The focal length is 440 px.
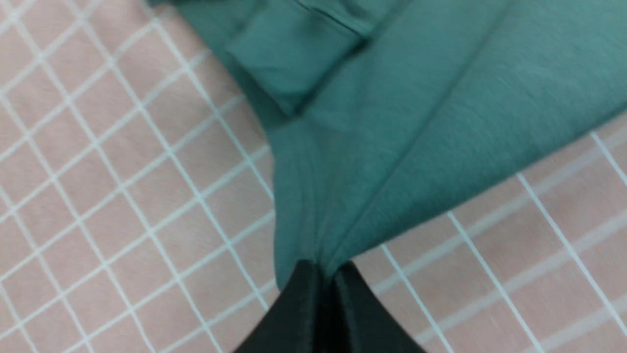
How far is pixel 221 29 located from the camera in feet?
0.973

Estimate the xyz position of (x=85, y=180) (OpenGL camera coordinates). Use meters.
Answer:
(-0.178, 0.001, -0.343)

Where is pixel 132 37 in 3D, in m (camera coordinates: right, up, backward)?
(-0.137, 0.107, -0.329)

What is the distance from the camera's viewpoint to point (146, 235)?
1.102ft

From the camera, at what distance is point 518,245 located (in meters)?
0.289

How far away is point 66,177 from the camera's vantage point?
346mm

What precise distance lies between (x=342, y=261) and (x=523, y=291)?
222 millimetres

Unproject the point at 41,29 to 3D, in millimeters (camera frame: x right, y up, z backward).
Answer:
(-212, 118, -342)

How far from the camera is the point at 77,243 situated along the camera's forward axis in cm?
34.7

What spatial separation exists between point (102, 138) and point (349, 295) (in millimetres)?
303

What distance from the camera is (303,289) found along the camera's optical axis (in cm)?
9.6

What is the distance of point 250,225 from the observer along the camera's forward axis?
12.62 inches

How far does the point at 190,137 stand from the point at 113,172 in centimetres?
6.8

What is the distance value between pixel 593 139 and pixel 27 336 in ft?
1.447

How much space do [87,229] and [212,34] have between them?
0.180 m

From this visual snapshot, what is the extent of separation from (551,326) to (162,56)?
0.325m

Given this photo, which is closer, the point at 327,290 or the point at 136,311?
the point at 327,290

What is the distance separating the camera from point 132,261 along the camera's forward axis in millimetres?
339

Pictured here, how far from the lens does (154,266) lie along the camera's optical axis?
1.102 ft

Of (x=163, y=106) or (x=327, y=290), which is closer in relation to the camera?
(x=327, y=290)
